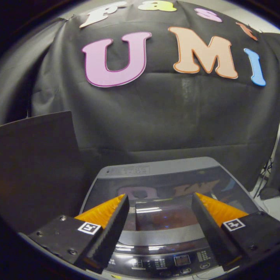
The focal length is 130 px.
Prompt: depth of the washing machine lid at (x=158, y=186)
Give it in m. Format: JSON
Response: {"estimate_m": 0.283}

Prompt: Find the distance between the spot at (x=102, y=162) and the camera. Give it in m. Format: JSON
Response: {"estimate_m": 0.590}

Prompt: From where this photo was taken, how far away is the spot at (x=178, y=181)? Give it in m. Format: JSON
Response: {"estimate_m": 0.287}

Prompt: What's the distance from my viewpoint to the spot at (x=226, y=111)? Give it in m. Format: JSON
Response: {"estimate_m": 0.447}

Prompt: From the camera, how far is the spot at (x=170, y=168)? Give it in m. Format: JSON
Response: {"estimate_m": 0.323}

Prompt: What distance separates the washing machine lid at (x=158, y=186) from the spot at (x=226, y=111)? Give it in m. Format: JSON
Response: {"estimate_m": 0.462}

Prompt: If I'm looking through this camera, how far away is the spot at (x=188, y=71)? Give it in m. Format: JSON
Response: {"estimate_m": 0.395}

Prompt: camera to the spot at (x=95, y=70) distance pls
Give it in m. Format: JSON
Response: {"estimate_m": 0.430}

